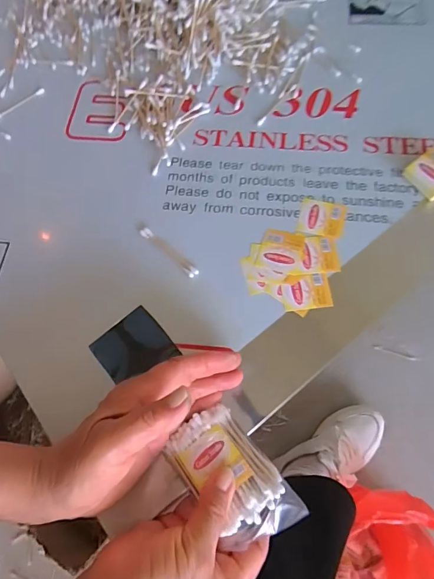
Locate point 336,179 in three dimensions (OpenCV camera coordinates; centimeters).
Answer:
(12.3, -11.4, 40.6)

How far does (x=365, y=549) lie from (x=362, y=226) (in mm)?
534

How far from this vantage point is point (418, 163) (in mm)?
385

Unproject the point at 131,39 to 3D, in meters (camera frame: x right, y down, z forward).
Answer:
(-0.105, -0.309, 0.486)

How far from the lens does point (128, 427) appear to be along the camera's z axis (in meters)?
0.237

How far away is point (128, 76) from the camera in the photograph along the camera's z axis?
0.468 meters

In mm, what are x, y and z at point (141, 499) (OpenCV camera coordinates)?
(-61, 170, 320)

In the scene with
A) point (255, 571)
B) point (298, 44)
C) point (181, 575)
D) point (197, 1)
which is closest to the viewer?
point (181, 575)

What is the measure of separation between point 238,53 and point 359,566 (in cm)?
74.4

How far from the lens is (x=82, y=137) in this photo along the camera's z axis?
0.446 m

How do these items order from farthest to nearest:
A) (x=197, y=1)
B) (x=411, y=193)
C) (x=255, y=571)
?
(x=197, y=1) > (x=411, y=193) > (x=255, y=571)

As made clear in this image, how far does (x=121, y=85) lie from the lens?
0.465m

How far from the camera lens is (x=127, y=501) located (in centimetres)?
31.8

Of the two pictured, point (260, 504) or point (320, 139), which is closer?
point (260, 504)

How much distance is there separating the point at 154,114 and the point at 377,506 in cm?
60.3

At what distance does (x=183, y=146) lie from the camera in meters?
0.431

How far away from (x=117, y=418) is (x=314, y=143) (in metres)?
0.344

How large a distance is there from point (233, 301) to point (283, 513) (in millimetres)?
180

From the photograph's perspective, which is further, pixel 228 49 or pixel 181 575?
pixel 228 49

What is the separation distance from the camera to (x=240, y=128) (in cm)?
43.7

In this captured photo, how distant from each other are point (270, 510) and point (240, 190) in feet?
0.948

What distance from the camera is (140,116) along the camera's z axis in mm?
447
